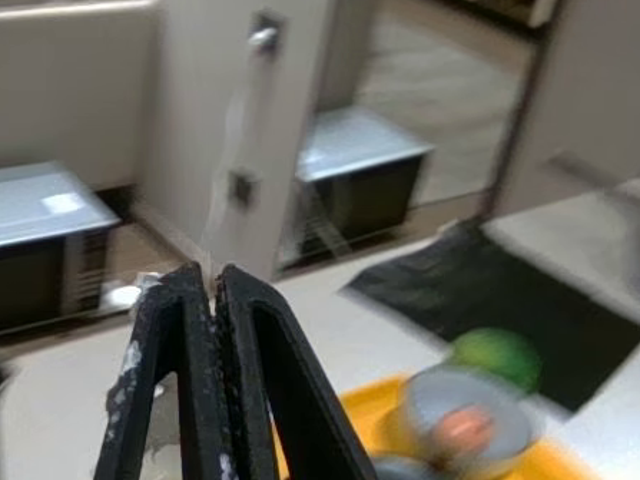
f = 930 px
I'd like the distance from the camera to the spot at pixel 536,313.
1.10 metres
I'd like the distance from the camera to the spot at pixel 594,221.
1.33 metres
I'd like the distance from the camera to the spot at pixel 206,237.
2.44 metres
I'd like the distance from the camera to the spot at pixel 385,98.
3.86 metres
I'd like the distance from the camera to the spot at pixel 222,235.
2.38 metres
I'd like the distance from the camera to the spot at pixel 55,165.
2.38 metres
